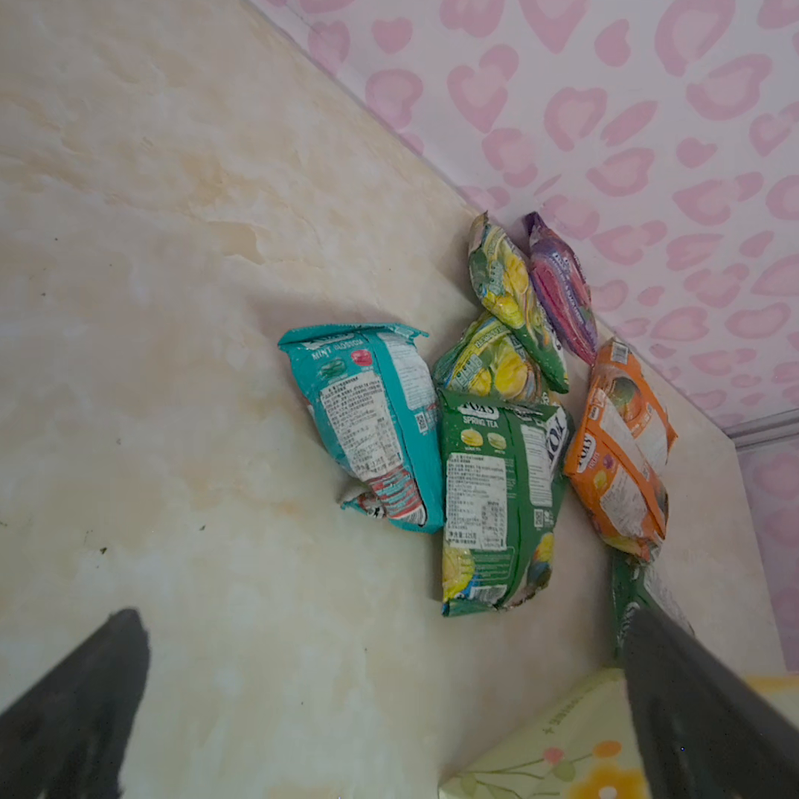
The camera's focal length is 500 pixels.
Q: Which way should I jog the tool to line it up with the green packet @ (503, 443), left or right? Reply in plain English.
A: Measured against the claw, the green packet @ (503, 443) lies right.
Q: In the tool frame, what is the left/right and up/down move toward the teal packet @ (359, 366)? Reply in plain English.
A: The alignment correction needed for the teal packet @ (359, 366) in the gripper's own frame is 1.7 centimetres to the left and 6.5 centimetres down.
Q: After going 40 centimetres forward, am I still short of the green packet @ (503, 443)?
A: No
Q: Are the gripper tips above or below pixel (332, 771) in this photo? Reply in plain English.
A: The gripper tips appear above pixel (332, 771) in the photo.
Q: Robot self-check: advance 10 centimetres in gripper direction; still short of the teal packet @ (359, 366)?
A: Yes
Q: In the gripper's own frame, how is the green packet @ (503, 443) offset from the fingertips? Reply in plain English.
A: The fingertips will meet the green packet @ (503, 443) after a gripper-frame move of 8.8 centimetres to the right, 14.0 centimetres down and 24.4 centimetres forward.
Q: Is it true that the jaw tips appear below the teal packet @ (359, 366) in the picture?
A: Yes.
